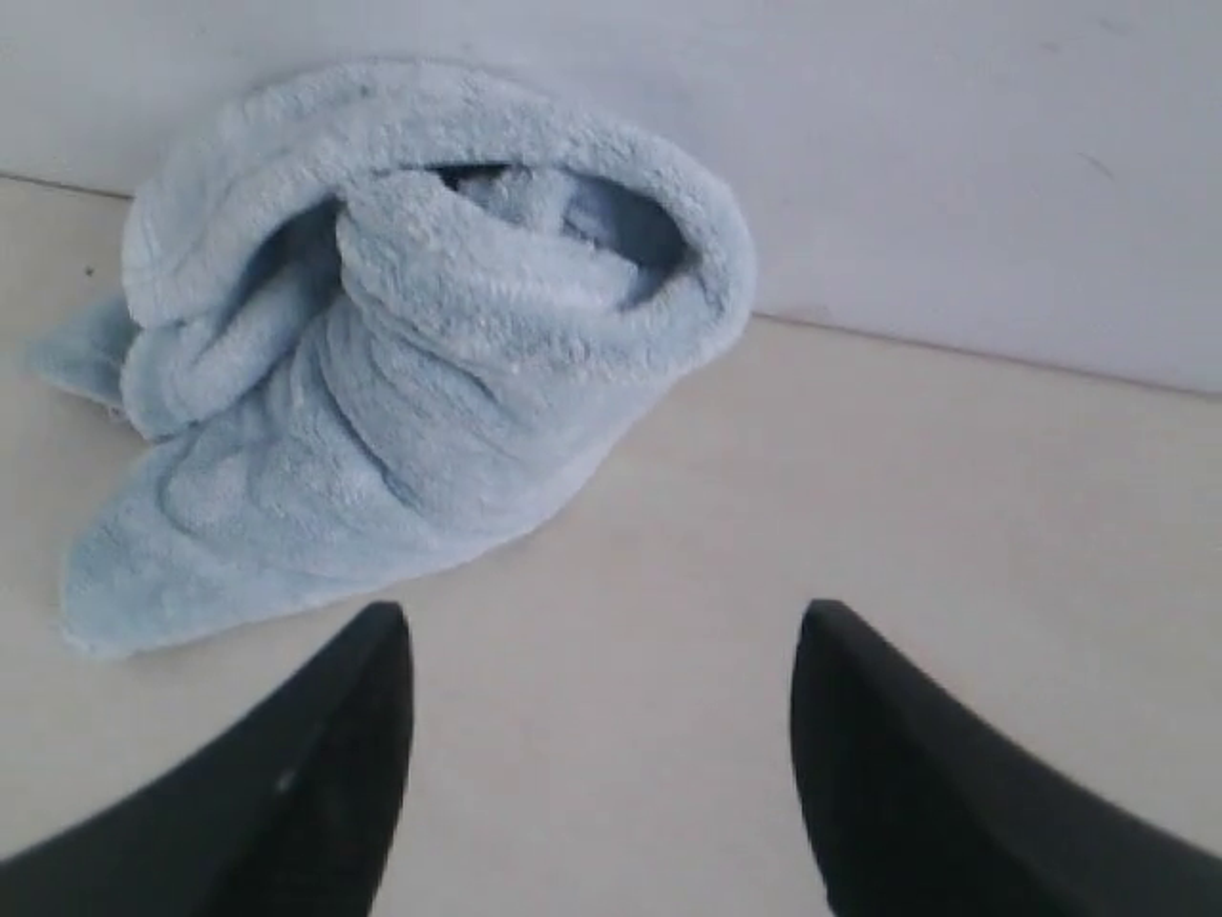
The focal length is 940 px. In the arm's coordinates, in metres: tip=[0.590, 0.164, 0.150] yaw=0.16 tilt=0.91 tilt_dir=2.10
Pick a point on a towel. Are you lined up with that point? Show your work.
Towel: pixel (417, 281)
Spot straight below the gripper: (844, 792)
Offset right in the picture ≈ -0.070 m
Offset up in the picture ≈ 0.108 m
Picture right, in the arm's axes = (cos(yaw), sin(yaw)) = (cos(0.16), sin(0.16)) = (0.987, 0.159)
Picture up, in the arm's axes = (-sin(yaw), cos(yaw)) = (-0.159, 0.987)
Move = offset right * picture right + offset up * picture up = -0.070 * (0.987, 0.159) + 0.108 * (-0.159, 0.987) = (-0.086, 0.095) m
Goal = tip + move = (0.590, 0.164) + (-0.086, 0.095) = (0.504, 0.259) m
Distance to move = sqrt((-0.086)^2 + 0.095^2) = 0.128 m
Lined up (within 0.02 m)? 0.128 >= 0.02, so no
